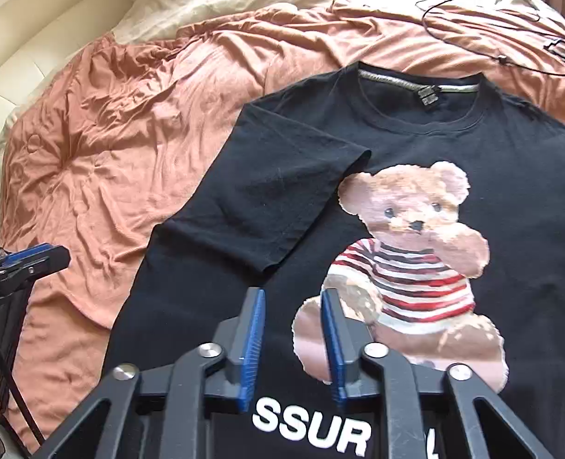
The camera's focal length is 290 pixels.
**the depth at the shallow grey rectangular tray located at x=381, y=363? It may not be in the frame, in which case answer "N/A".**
N/A

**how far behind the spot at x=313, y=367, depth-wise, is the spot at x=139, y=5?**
around 680 millimeters

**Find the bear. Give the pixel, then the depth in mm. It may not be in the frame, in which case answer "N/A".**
x=411, y=254, 247 millimeters

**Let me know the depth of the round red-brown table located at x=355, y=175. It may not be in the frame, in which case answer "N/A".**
N/A

